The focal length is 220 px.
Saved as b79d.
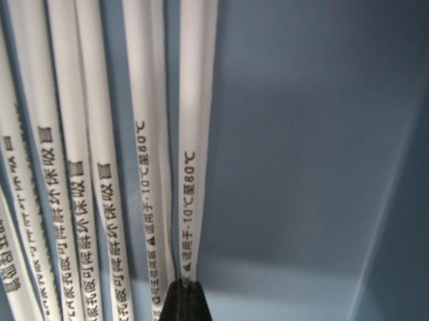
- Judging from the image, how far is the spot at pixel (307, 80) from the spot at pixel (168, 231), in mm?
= 70
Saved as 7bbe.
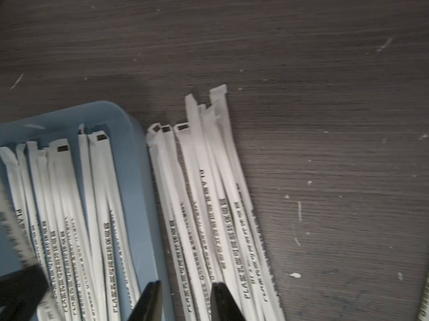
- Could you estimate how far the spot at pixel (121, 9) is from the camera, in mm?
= 205
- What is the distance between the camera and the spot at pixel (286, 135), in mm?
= 198
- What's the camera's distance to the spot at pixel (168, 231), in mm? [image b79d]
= 86
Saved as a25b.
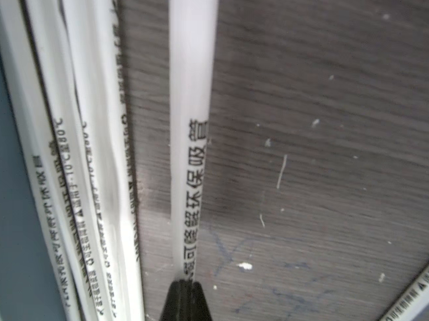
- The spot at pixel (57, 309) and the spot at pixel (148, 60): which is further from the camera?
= spot at pixel (57, 309)
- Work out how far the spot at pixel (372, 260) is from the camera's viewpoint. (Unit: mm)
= 132
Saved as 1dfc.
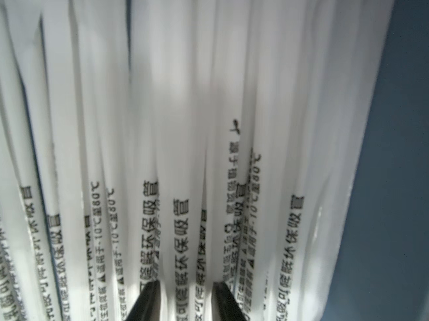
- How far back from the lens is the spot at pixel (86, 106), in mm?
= 78
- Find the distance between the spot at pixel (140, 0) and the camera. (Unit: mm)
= 71
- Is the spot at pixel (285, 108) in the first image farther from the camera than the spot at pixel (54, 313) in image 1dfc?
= no
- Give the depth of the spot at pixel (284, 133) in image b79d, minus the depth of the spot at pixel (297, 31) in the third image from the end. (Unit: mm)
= -112
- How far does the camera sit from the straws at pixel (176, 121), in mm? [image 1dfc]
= 78
